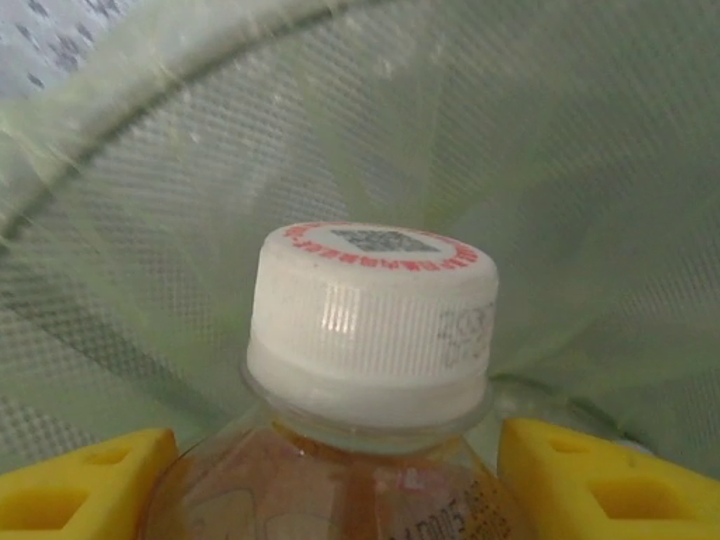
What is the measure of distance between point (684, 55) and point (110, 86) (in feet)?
0.523

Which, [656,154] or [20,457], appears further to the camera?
[656,154]

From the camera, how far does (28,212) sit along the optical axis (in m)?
0.132

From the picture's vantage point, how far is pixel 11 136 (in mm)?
130

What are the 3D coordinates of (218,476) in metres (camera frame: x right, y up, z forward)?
(-0.019, -0.027, 0.072)

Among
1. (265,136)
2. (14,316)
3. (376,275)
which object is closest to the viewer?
(376,275)

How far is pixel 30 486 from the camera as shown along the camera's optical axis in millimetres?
70

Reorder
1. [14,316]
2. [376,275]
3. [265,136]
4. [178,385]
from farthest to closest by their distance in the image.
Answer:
[178,385]
[265,136]
[14,316]
[376,275]

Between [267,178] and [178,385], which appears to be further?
[178,385]

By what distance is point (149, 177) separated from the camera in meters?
0.151

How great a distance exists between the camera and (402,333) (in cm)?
6.8

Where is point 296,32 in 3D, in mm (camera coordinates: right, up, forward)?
(-17, 66, 148)

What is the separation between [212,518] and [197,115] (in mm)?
114

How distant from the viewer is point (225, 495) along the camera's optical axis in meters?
0.069

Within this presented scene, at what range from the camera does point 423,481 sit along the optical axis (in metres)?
0.071

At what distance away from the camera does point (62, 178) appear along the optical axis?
0.135m

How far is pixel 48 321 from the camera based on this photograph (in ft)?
0.472

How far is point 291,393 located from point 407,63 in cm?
12.1

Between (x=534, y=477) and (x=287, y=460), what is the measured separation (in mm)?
34

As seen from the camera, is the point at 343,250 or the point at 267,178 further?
the point at 267,178

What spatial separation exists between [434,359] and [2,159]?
0.120 metres

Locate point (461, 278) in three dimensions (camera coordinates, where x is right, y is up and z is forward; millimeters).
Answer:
(13, -1, 71)
